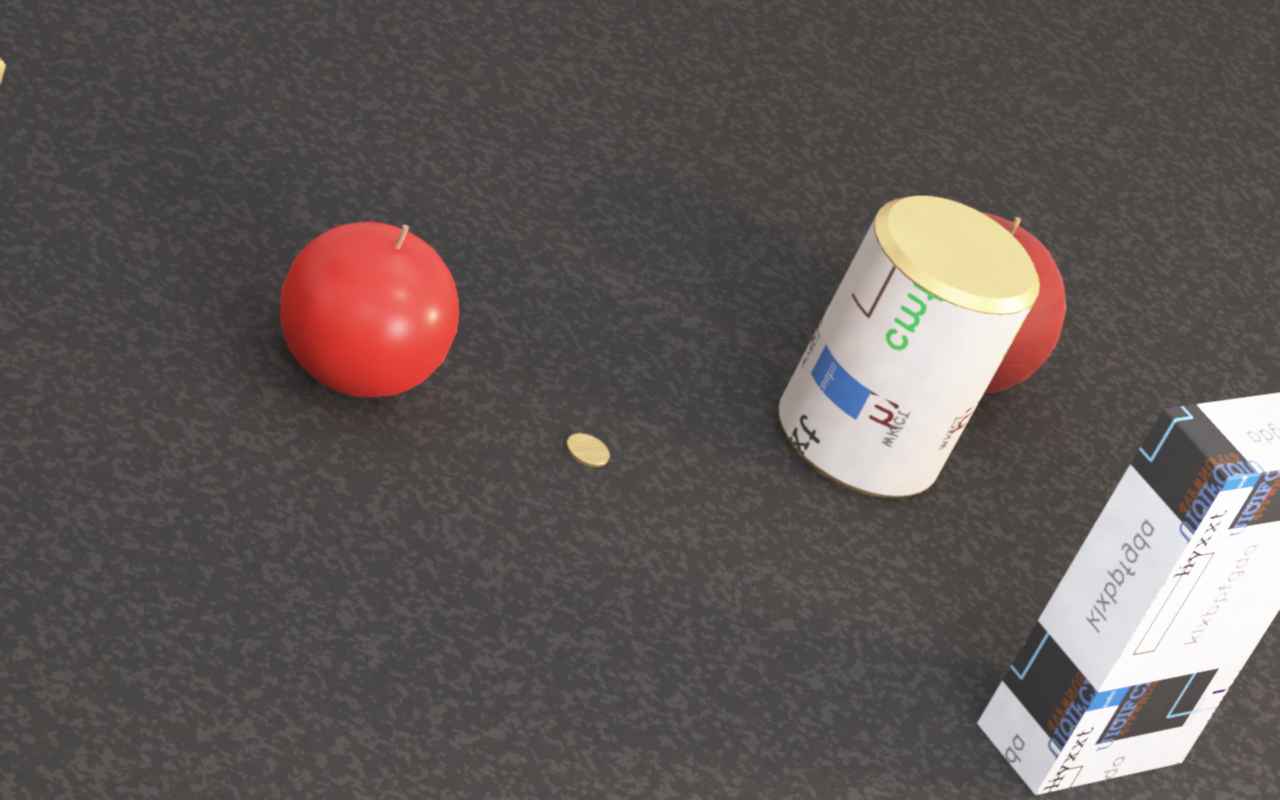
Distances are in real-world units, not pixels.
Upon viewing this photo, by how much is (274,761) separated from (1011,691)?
0.317 m

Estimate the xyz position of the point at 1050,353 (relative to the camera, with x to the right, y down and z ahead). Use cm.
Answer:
(18.0, -2.0, 179.6)

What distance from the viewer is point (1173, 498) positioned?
1.533 metres

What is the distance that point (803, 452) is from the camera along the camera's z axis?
171.6 centimetres

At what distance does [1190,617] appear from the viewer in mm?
1572

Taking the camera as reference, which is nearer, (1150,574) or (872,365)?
(1150,574)

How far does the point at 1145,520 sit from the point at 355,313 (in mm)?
315

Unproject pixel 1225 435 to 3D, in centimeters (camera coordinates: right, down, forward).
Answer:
(21.9, 1.3, 153.4)

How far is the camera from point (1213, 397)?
6.196 ft

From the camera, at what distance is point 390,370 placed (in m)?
1.605

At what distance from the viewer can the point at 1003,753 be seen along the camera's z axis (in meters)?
1.616

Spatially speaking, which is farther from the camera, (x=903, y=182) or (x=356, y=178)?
(x=903, y=182)

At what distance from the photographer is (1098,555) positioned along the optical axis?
1.566m

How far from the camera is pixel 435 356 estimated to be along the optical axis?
161.5cm

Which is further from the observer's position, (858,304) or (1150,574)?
(858,304)

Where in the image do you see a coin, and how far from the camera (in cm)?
[587,450], 166.5 cm

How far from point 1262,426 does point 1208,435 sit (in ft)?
0.101

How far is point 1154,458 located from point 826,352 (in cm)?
20.3
